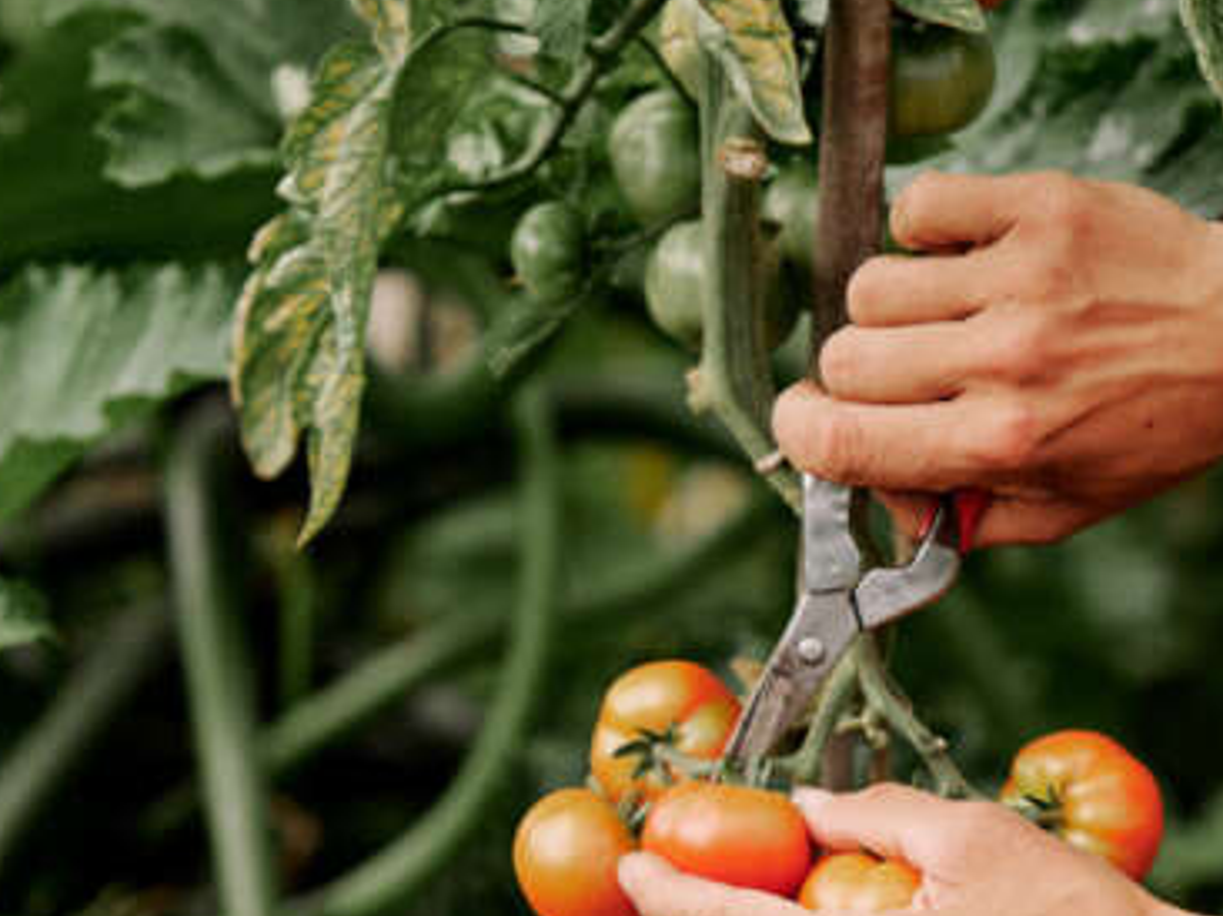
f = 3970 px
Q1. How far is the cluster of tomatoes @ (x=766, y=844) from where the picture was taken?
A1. 88.0 centimetres

